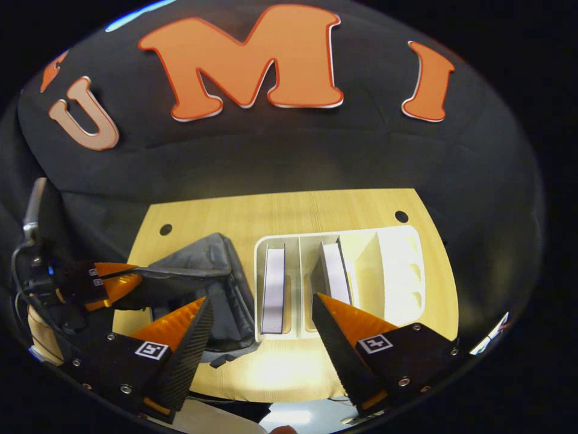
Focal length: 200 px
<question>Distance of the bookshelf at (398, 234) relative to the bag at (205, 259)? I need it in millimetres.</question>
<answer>approximately 541 millimetres</answer>
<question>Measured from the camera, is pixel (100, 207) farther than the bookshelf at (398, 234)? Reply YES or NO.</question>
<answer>YES</answer>
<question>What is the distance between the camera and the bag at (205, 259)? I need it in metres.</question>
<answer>approximately 0.544 metres</answer>
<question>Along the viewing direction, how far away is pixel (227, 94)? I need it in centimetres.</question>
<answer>approximately 33.8 centimetres</answer>
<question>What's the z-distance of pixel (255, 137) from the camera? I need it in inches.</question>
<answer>approximately 19.2 inches</answer>
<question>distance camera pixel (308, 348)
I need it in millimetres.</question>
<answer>approximately 394 millimetres</answer>
